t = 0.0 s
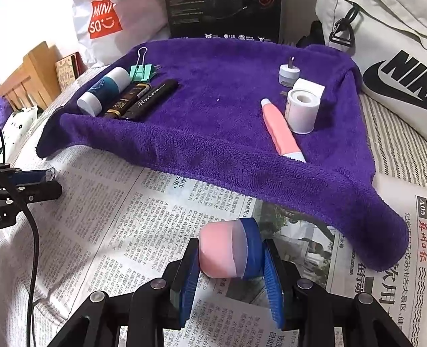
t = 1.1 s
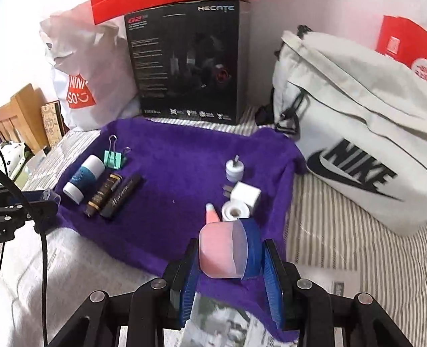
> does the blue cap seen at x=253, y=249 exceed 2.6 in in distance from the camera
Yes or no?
yes
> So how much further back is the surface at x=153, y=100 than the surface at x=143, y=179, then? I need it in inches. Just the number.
3.9
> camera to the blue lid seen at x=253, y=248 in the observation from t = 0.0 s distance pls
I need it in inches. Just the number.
4.1
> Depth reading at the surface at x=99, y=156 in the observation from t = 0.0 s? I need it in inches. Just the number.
7.5
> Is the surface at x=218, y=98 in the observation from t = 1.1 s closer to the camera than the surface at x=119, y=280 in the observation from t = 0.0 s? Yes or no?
no
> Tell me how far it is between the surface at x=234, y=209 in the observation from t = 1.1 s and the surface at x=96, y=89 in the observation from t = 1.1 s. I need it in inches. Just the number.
13.3
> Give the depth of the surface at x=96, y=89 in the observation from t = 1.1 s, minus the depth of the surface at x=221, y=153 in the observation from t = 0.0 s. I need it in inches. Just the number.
7.9
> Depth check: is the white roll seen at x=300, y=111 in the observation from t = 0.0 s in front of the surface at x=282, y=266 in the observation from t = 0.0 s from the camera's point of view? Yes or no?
no
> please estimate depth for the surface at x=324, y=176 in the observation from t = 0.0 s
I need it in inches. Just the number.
4.0
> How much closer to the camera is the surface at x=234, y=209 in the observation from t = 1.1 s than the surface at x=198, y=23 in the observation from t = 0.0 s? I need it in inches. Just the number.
3.6
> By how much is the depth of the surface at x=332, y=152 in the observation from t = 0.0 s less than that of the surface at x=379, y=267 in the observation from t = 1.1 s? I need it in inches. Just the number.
1.1
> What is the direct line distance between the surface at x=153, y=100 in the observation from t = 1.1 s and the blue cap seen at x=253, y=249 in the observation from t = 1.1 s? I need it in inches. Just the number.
14.9
